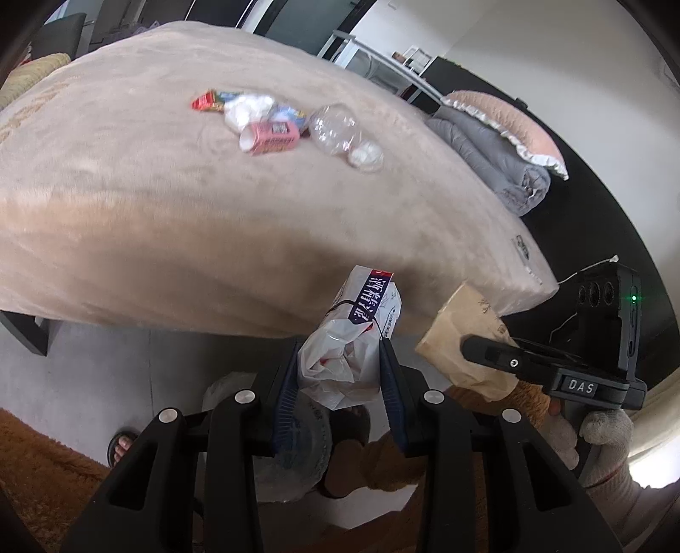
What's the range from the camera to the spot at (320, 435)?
about 450 millimeters
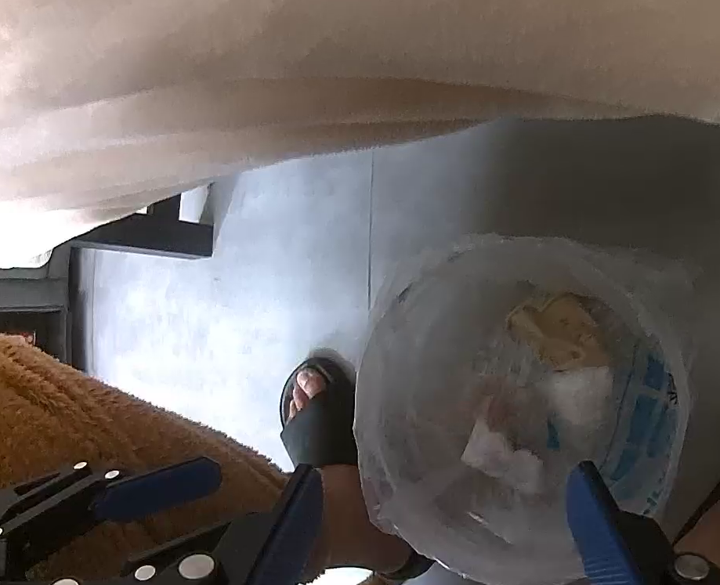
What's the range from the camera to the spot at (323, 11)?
about 101 millimeters
